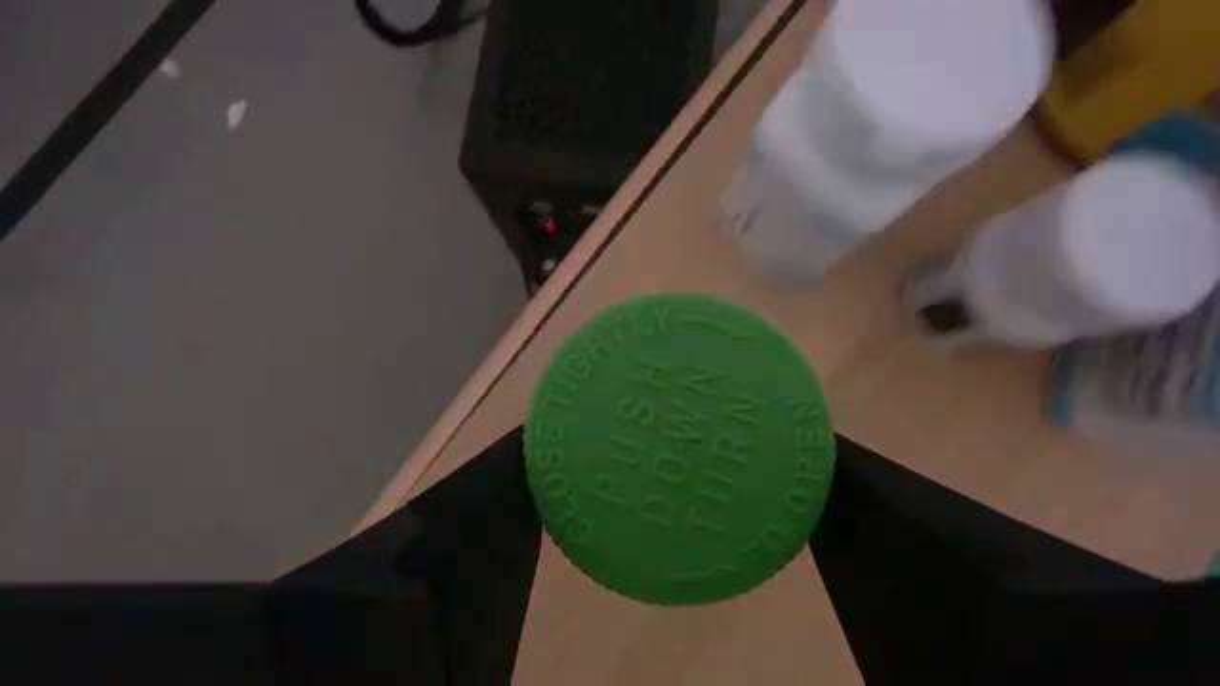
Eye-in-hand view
In this image, is the green cap near (679, 437) narrower than 0.017 m?
no

What's the straight distance from the green cap near (679, 437) over to the white-capped bottle near (1091, 265)?
0.092 m

depth from camera for the green cap near (679, 437)
0.084 m

